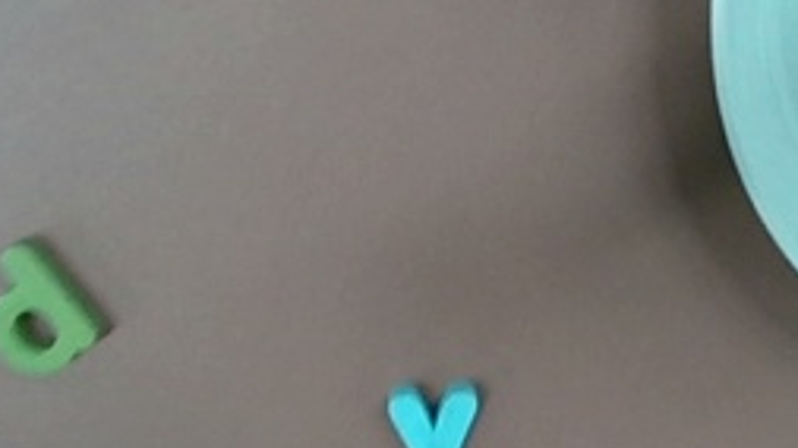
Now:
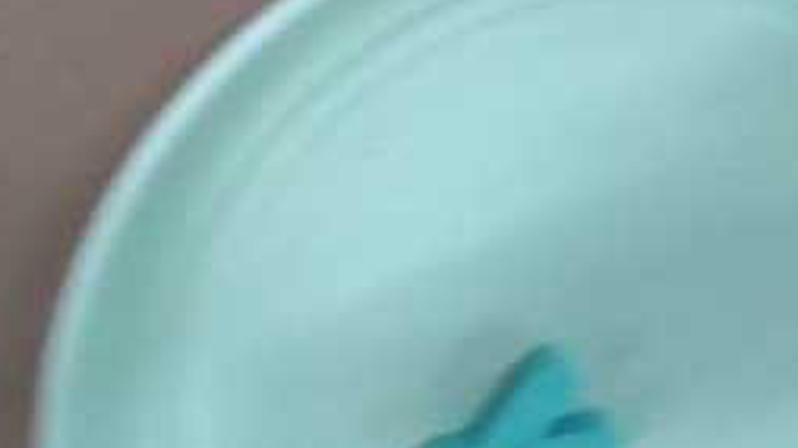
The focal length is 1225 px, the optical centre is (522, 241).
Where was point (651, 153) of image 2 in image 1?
out of view
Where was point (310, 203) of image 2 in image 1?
out of view
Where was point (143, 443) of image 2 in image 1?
[755, 33]
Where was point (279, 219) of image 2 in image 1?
out of view
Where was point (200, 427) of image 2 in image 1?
[781, 26]
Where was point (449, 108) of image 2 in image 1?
out of view
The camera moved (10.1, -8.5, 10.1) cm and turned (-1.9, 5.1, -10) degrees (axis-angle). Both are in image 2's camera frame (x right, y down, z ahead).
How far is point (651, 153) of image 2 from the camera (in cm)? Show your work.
In image 1: out of view, so can't triangulate
Depth ≈ 20.2 cm
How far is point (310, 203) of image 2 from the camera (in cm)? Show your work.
In image 1: out of view, so can't triangulate
Depth ≈ 19.7 cm
